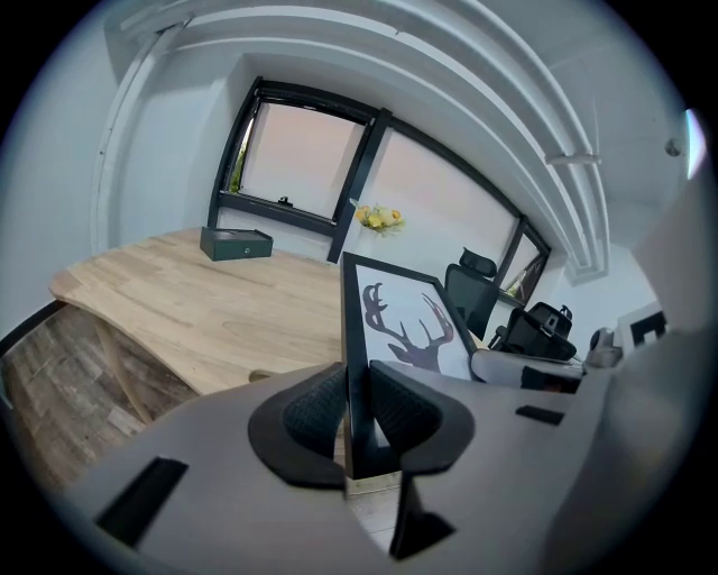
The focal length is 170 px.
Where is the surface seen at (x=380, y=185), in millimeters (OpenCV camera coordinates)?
(157, -692, 1076)

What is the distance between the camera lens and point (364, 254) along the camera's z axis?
0.642m

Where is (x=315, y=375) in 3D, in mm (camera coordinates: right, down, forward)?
(-24, 51, 86)

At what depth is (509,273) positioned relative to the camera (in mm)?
1653

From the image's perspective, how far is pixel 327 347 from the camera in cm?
32.0

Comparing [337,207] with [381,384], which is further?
[337,207]

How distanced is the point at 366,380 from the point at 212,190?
53.61 inches

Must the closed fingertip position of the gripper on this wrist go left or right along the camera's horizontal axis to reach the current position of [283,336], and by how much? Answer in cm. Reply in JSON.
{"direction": "left", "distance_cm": 15.2}

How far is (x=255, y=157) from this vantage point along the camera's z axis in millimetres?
936

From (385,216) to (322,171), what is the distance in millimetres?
790

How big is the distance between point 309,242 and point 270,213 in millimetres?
318

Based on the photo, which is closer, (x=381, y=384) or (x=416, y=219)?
(x=381, y=384)

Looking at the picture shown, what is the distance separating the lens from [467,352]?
151 millimetres

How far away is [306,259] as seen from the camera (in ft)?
2.571

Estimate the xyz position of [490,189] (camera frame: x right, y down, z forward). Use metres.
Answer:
(1.164, -0.843, 1.145)

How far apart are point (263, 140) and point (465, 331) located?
1.517 m

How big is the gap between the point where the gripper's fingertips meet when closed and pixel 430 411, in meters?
0.057

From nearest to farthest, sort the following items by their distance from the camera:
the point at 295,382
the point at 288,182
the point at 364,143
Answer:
the point at 295,382, the point at 364,143, the point at 288,182

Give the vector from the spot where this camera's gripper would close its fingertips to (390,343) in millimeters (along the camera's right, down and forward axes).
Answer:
(19, -5, 27)

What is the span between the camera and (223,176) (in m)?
0.823

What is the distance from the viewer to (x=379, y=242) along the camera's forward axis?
3.982ft

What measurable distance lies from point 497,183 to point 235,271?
6.220 ft

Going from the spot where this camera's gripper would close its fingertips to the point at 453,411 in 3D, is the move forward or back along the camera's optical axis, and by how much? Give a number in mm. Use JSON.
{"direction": "back", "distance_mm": 59}

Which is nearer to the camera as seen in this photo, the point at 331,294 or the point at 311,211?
the point at 331,294

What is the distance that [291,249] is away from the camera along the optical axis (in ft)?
3.757

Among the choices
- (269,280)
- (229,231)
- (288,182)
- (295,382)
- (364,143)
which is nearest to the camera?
(295,382)

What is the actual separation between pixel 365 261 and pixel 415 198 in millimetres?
1207
